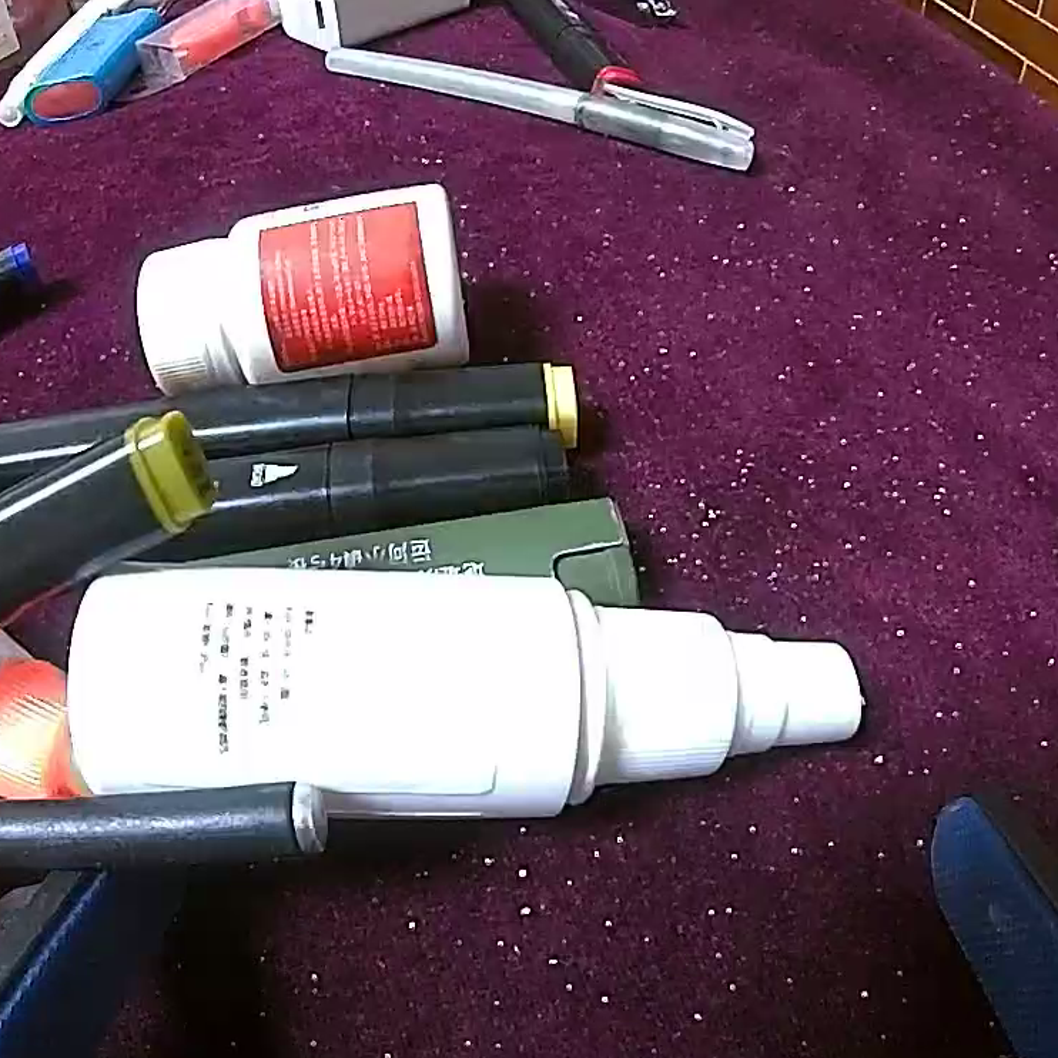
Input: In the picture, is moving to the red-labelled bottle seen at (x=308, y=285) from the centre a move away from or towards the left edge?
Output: towards
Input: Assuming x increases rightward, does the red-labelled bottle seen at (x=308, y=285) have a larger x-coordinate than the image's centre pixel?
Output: no
